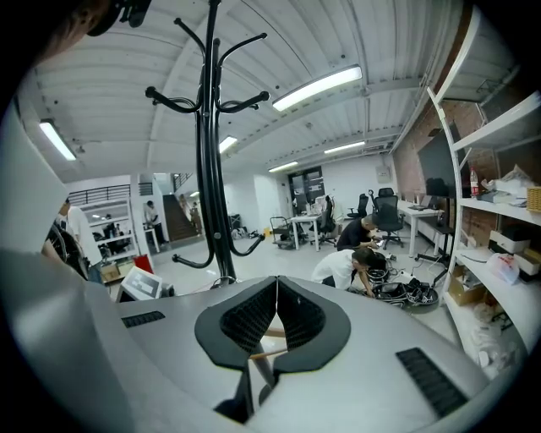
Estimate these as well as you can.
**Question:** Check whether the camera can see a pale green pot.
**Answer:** No

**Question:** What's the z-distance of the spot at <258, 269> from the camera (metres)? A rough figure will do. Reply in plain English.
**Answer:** About 2.3 m from the camera.

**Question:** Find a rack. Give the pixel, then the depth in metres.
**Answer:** <208, 168>, 0.2 m

